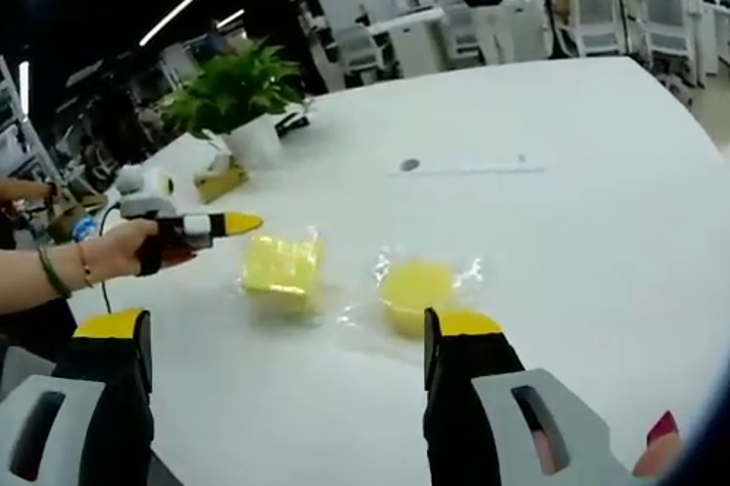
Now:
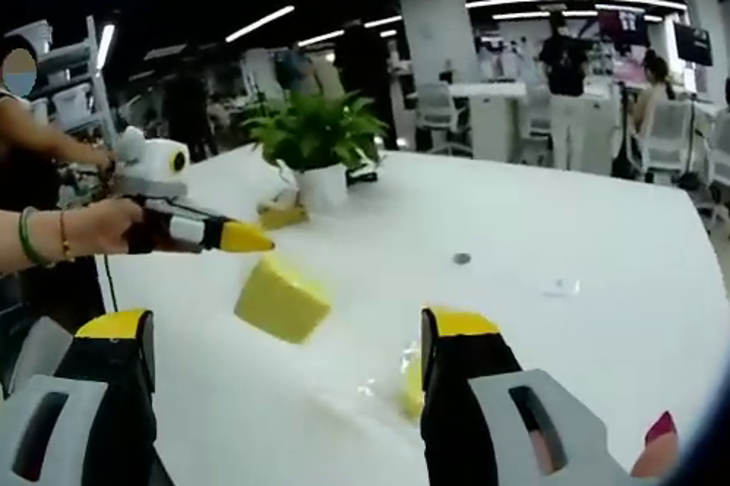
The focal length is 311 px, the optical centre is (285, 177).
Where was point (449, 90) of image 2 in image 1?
[368, 30]
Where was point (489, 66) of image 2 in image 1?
[403, 1]
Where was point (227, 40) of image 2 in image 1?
[141, 44]
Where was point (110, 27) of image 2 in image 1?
[24, 64]
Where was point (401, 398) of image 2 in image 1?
[384, 316]
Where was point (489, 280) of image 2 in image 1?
[445, 176]
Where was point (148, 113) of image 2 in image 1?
[83, 139]
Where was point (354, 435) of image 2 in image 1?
[348, 373]
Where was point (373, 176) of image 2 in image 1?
[304, 121]
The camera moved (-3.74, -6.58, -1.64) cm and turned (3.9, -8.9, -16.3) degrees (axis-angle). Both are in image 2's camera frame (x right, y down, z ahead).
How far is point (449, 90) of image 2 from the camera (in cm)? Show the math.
In image 1: (368, 30)
Lens distortion: too large to triangulate
Depth by eye: about 292.8 cm
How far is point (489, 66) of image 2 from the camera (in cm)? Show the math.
In image 1: (403, 1)
Lens distortion: too large to triangulate
Depth by eye: about 445.4 cm
